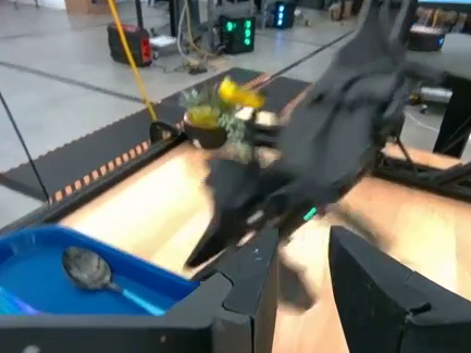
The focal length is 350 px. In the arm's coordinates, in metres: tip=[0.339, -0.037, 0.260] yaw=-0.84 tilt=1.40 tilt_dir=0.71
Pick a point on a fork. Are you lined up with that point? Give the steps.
Fork: at (0, 302)
Where the gripper would land, going straight down: below the image
Gap right in the image: about -0.270 m
Gap up in the image: about 0.165 m
Image right, in the arm's axes = (cos(yaw), sin(yaw)) = (cos(-0.84), sin(-0.84)) = (0.667, -0.745)
Image up, in the arm's axes = (-sin(yaw), cos(yaw)) = (0.745, 0.667)
Move = gap right * image right + gap up * image up = -0.270 * (0.667, -0.745) + 0.165 * (0.745, 0.667) = (-0.057, 0.311) m
New position = tip + move = (0.339, -0.037) + (-0.057, 0.311) = (0.282, 0.274) m
Length of the move = sqrt((-0.057)^2 + 0.311^2) = 0.316 m
Lined up (within 0.02 m)? 0.316 >= 0.02, so no
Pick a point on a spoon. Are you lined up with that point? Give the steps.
Spoon: at (87, 268)
Where the gripper would land, going straight down: below the image
Gap right in the image: about -0.204 m
Gap up in the image: about 0.219 m
Image right, in the arm's axes = (cos(yaw), sin(yaw)) = (cos(-0.84), sin(-0.84)) = (0.667, -0.745)
Image up, in the arm's axes = (-sin(yaw), cos(yaw)) = (0.745, 0.667)
Move = gap right * image right + gap up * image up = -0.204 * (0.667, -0.745) + 0.219 * (0.745, 0.667) = (0.027, 0.298) m
New position = tip + move = (0.339, -0.037) + (0.027, 0.298) = (0.366, 0.261) m
Length of the move = sqrt(0.027^2 + 0.298^2) = 0.299 m
Lined up (within 0.02 m)? 0.299 >= 0.02, so no
